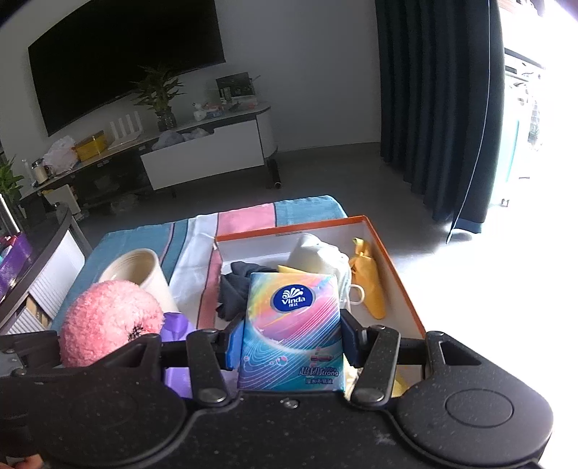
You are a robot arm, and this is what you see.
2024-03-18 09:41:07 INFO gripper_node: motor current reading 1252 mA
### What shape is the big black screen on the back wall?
It is a wide, flat rectangle.

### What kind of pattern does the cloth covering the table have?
It has broad stripes in blue, pink and white.

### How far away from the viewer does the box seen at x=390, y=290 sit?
roughly 11.7 in

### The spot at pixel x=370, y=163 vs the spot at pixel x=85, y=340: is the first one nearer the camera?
no

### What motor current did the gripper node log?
1252 mA

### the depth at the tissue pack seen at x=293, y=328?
roughly 4.7 in

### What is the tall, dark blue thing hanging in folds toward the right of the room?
It looks like a long dark blue curtain.

